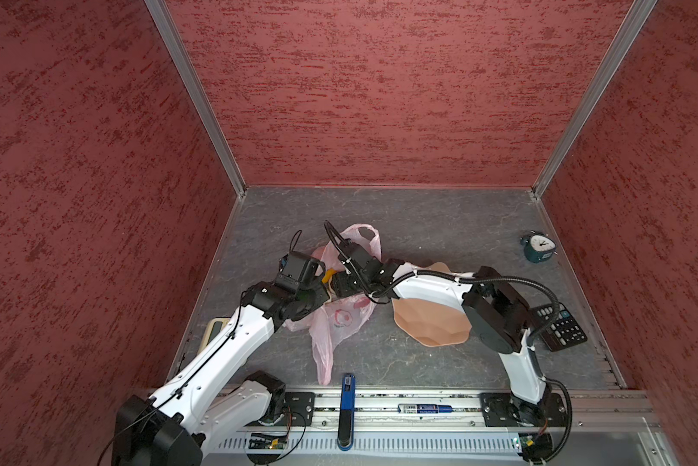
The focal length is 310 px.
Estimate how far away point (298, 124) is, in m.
1.046
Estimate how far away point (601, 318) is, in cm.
94.0
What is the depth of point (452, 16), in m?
0.794
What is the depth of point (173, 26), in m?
0.819
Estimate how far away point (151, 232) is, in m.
0.782
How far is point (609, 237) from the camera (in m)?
0.905
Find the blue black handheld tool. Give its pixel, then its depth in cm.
(345, 441), 67.1 cm
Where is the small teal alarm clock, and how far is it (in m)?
(539, 247), 1.017 m
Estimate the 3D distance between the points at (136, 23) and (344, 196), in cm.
75.0
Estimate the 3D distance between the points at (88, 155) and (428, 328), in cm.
86.9
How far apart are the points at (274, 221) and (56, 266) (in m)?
0.618
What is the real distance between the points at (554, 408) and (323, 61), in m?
1.083
